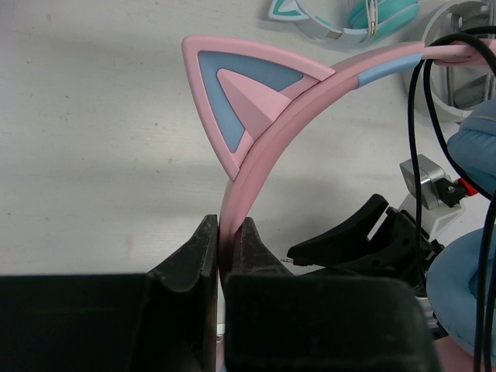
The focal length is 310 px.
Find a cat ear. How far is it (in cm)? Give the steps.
Pixel: (245, 81)
Edges: (188, 37), (276, 119)
Apparent span = sqrt((276 - 188)^2 + (119 - 37)^2) = 120 px
True span: about 3.9 cm
Depth = focal length * true span / apparent span = 310 * 3.9 / 120 = 10.1 cm
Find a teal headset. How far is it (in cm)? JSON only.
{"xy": [319, 18], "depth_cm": 37.6}
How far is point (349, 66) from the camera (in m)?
0.102
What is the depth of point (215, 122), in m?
0.108
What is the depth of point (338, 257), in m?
0.341
